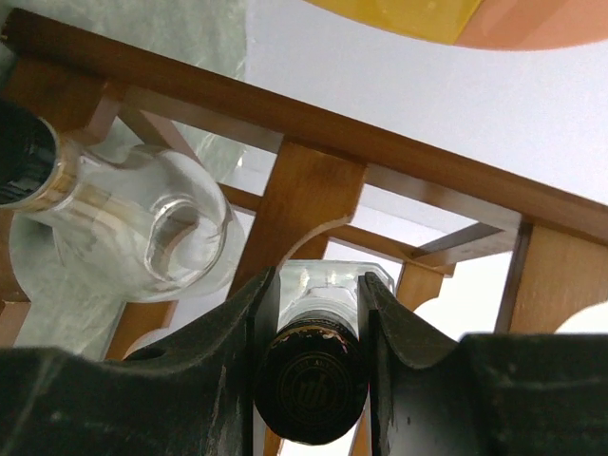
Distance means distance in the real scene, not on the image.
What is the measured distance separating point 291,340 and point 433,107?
0.430m

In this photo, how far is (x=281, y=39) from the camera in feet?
1.477

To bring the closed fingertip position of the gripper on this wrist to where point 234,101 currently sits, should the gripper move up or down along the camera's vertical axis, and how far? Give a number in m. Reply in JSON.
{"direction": "up", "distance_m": 0.069}

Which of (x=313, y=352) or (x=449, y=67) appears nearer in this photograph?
(x=313, y=352)

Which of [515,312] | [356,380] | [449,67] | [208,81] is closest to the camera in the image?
[356,380]

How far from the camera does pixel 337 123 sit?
0.557 ft

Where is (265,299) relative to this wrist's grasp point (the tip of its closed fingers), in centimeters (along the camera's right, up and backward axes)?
(-1.7, -0.3, 3.0)

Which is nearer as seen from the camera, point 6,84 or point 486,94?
point 6,84

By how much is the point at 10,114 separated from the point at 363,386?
0.438 ft

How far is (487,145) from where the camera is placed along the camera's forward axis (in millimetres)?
493

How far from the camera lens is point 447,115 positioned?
473 mm

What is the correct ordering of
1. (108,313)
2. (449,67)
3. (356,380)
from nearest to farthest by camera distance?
1. (356,380)
2. (108,313)
3. (449,67)

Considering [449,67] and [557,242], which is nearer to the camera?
[557,242]

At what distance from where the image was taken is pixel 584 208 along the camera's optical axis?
155 mm

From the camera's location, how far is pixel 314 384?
10.2cm

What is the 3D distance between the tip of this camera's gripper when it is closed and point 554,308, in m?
0.093

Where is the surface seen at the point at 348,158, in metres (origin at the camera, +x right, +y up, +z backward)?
(0.019, 0.029, -0.170)

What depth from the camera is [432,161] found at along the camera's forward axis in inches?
6.53

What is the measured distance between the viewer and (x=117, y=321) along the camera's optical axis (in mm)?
363

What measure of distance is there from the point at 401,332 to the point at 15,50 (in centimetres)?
18.8

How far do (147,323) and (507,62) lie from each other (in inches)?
16.63

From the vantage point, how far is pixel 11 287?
0.573 ft

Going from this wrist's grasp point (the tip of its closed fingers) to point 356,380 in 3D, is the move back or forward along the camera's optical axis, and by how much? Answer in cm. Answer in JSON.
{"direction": "back", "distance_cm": 4.7}

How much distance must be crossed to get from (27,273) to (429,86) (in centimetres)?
40.3

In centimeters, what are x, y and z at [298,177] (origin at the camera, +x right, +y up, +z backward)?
(-0.2, 2.1, -17.2)

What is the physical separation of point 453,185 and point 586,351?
13.9 centimetres

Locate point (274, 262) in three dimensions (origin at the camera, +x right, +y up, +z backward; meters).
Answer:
(-0.012, -0.014, -0.168)
